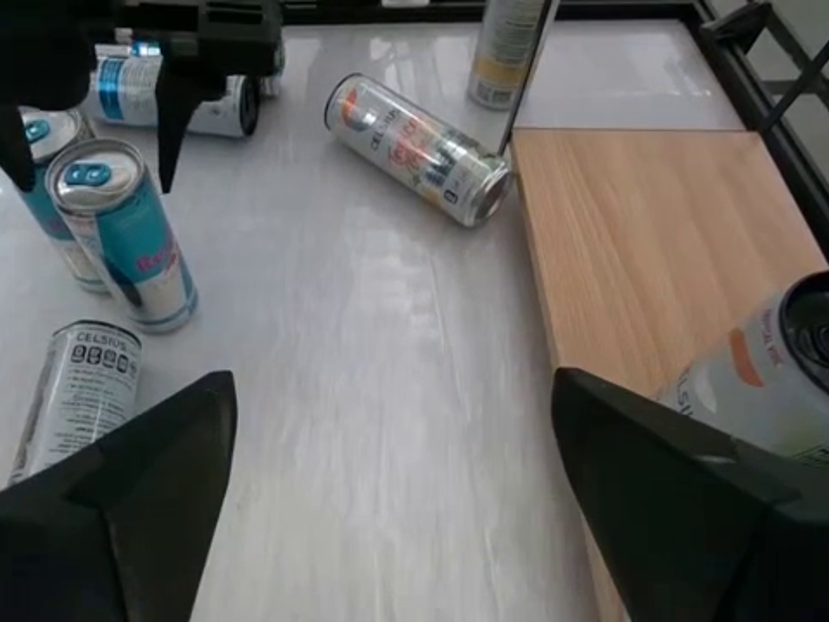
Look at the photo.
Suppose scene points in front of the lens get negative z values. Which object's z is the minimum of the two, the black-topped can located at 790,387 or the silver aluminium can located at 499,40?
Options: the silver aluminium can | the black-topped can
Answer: the silver aluminium can
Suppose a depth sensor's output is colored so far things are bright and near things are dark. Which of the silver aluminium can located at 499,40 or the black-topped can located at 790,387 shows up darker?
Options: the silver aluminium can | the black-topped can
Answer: the black-topped can
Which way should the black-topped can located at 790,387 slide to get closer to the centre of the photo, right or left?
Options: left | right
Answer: left
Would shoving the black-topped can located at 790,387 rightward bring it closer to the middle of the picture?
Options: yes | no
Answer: no
